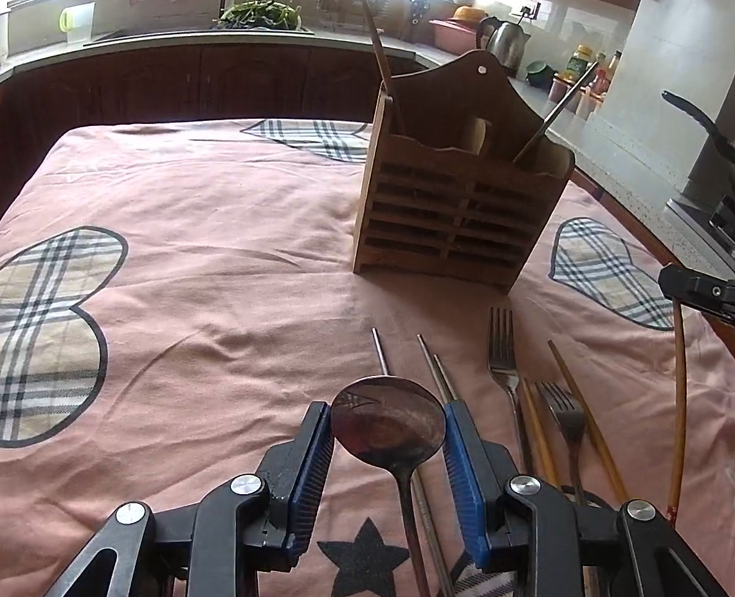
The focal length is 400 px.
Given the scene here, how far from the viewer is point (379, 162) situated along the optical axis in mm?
255

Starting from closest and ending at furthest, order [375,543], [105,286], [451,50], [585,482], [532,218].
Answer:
[375,543]
[585,482]
[105,286]
[532,218]
[451,50]

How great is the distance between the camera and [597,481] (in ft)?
0.674

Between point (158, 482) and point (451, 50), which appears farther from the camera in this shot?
point (451, 50)

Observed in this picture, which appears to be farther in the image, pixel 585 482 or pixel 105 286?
pixel 105 286

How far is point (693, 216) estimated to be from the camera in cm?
50.5

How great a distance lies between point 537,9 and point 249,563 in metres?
1.896

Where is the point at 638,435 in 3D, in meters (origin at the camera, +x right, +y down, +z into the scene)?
(0.204, 0.102, 0.236)

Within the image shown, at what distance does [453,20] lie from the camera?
145.2 cm

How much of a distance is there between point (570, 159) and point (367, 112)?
47.39 inches

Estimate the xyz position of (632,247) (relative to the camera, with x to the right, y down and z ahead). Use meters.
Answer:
(0.366, -0.075, 0.459)

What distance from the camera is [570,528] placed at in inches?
2.28

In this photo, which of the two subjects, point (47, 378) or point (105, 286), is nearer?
point (47, 378)

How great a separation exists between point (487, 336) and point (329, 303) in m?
0.120

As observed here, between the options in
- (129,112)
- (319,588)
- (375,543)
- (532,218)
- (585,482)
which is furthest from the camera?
(129,112)

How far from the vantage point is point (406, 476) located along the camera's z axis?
0.112m

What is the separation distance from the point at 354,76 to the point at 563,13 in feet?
2.938

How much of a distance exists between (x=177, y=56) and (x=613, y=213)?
49.38 inches

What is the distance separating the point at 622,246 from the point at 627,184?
197 mm

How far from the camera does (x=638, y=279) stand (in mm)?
397

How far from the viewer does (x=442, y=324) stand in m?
0.288

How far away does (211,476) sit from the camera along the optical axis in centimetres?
17.2

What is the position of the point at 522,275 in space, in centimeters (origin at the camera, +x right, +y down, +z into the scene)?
(14.8, -2.3, 36.1)
